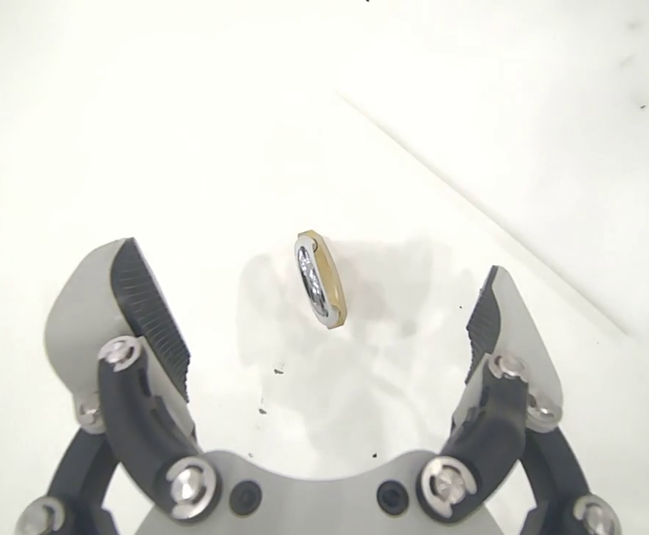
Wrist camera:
Operator: What distance separates pixel (x=149, y=39) from the camera in centimeters?
Robot: Approximately 19.5 cm
Operator: how far away is the counter near (x=166, y=90) from the camera in this shot
Report lengths in centimeters.
Robot: Approximately 19.4 cm
Operator: From this vantage point, how far off is pixel (x=240, y=228) in centimeters?
Robot: Approximately 19.1 cm
Operator: Estimate how far from the lens pixel (x=303, y=1) is. Report lengths in centimeters.
Robot: Approximately 18.5 cm
Operator: From the camera's point of view, is pixel (x=71, y=63) or pixel (x=336, y=279) farther away?
Robot: Pixel (x=71, y=63)
Operator: Find out if pixel (x=474, y=58) is farther than 9 cm from the camera
Write 1 for yes and 0 for no.
Robot: 1
